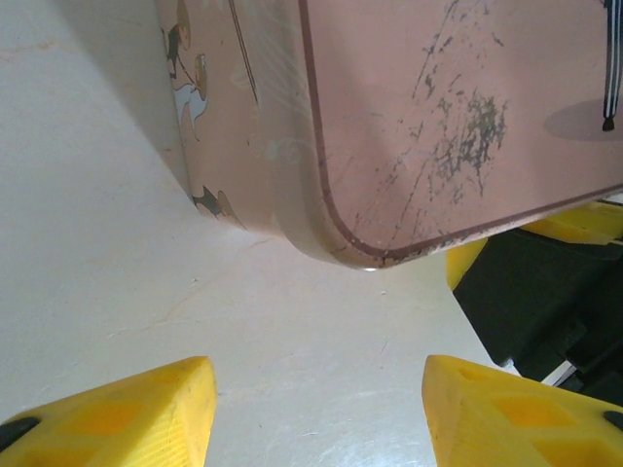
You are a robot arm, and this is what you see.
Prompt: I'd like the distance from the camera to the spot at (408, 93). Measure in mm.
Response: Approximately 69 mm

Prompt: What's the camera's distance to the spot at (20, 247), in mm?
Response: Approximately 110 mm

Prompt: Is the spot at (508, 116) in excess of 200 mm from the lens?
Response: Nope

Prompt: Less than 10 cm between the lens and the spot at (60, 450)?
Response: Yep

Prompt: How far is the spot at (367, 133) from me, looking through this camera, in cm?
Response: Approximately 6.5 cm

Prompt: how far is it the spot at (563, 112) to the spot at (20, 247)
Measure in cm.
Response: Approximately 15.2 cm

